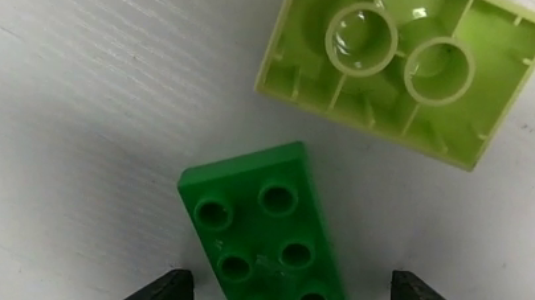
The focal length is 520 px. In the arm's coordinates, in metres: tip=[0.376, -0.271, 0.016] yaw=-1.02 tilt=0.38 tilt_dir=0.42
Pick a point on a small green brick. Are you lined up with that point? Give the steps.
Small green brick: pixel (252, 204)
Going straight down, the gripper lands at: (289, 281)
Offset right in the image ≈ -0.009 m
Offset up in the image ≈ 0.030 m
Image right, in the arm's axes = (cos(yaw), sin(yaw)) = (cos(-1.02), sin(-1.02)) = (0.523, -0.852)
Image up, in the arm's axes = (-sin(yaw), cos(yaw)) = (0.852, 0.523)
Move = offset right × image right + offset up × image up = -0.009 × (0.523, -0.852) + 0.030 × (0.852, 0.523) = (0.021, 0.023) m
Goal = tip + move = (0.376, -0.271) + (0.021, 0.023) = (0.397, -0.248) m
Length of the move = √(0.021² + 0.023²) = 0.031 m
Lined up (within 0.02 m)? 0.031 ≥ 0.02, so no
